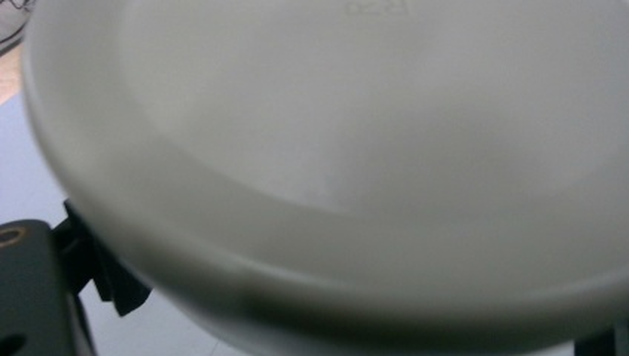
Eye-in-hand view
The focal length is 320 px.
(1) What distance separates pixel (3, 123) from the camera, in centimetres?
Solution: The camera is 29.3 centimetres from pixel (3, 123).
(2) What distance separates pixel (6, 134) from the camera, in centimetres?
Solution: The camera is 28.7 centimetres from pixel (6, 134).
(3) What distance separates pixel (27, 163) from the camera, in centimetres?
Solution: The camera is 27.0 centimetres from pixel (27, 163).
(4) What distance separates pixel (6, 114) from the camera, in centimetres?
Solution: The camera is 29.9 centimetres from pixel (6, 114).
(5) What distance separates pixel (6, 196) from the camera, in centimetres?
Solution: The camera is 25.3 centimetres from pixel (6, 196).
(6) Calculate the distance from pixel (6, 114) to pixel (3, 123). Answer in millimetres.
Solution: approx 11 millimetres
